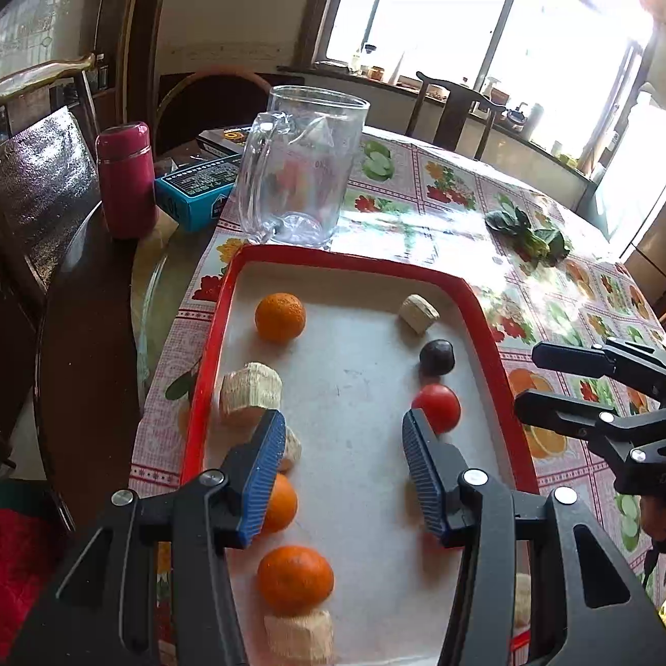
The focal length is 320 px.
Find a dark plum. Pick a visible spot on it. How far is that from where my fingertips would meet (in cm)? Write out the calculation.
Where the fingertips would meet: pixel (342, 418), depth ~ 13.1 cm
Dark plum: pixel (437, 356), depth ~ 22.2 cm
Forward = object depth - fingertip depth = 22.2 - 13.1 = 9.1 cm
Right of the fingertips ~ 6.9 cm
Down from the fingertips ~ -2.0 cm
Total distance = sqrt(forward**2 + right**2 + down**2) = sqrt(9.1**2 + 6.9**2 + (-2.0)**2) = 11.6 cm
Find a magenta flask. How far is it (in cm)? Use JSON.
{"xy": [126, 180], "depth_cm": 24.8}
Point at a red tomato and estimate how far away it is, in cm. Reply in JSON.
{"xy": [437, 408], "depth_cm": 18.7}
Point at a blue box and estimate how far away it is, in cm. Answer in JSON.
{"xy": [195, 192], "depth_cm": 26.8}
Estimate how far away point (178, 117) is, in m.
1.227
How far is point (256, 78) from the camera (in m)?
1.134
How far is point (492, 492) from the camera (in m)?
0.067
